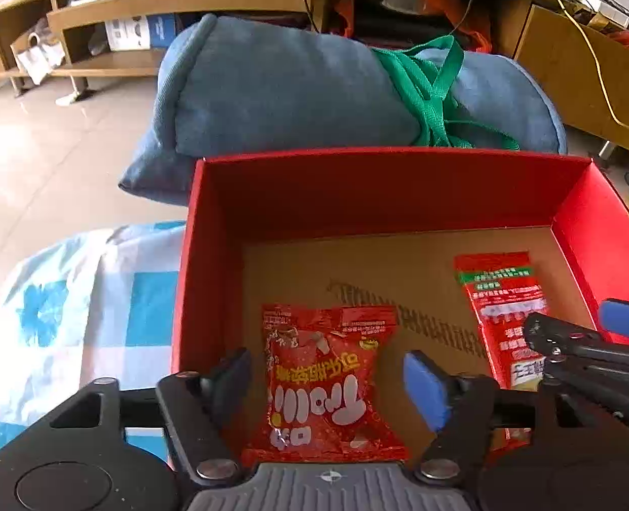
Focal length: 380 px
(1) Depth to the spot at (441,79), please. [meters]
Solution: around 0.262 m
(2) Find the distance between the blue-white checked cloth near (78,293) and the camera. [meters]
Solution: around 0.225 m
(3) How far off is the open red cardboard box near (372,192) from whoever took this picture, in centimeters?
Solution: around 23.2 cm
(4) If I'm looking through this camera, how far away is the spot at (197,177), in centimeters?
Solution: around 19.7 cm
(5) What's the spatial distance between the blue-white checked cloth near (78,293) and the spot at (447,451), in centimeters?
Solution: around 25.0 cm
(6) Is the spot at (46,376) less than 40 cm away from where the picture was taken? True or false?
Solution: true
